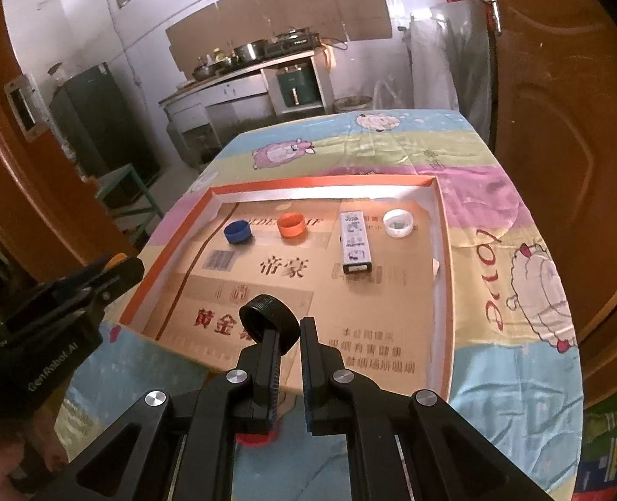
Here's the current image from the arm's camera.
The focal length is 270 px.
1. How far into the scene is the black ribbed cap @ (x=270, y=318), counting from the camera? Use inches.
4 inches
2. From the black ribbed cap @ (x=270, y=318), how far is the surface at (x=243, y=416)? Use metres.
0.05 metres
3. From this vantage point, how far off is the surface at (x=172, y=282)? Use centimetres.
28 centimetres
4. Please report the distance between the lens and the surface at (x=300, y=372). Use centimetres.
18 centimetres
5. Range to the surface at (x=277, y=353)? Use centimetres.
9 centimetres
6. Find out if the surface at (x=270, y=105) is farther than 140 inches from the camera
No
